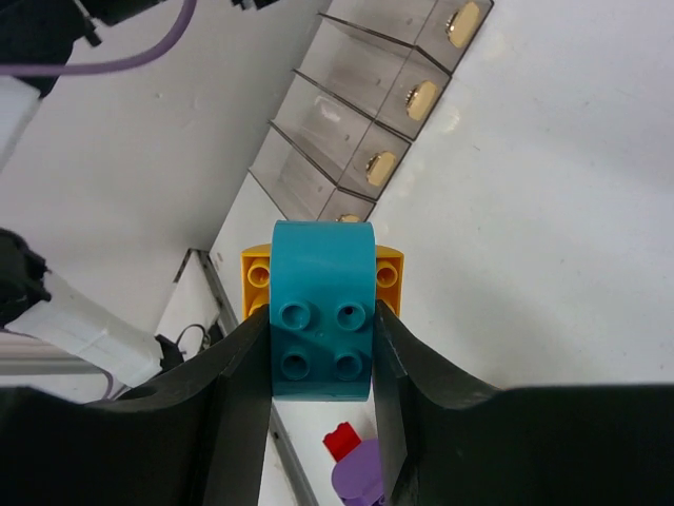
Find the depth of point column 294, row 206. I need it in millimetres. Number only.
620
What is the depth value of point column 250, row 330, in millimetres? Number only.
113
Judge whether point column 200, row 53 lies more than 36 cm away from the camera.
Yes
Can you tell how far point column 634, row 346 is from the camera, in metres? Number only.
0.280
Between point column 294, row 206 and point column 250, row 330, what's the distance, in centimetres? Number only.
51.8
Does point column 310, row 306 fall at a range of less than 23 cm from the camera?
Yes
